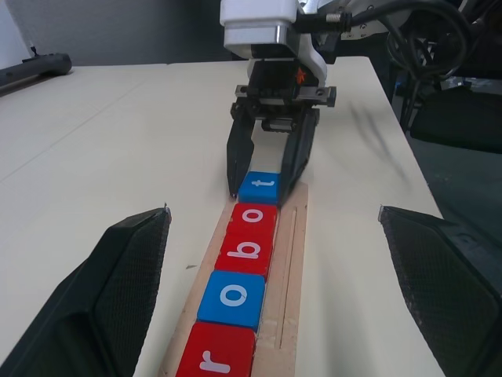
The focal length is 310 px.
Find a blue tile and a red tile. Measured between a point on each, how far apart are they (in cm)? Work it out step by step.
Blue tile: pixel (232, 298), depth: about 14.7 cm
Red tile: pixel (218, 349), depth: about 12.8 cm
Offset across the image: about 1.5 cm
Depth offset = 14.7 - 12.8 = 1.9 cm
Distance = sqrt(offset across the image^2 + depth offset^2) = sqrt(1.5^2 + 1.9^2) = 2.4 cm
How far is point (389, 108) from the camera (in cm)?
35.4
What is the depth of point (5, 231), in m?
0.223
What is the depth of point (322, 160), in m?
0.269
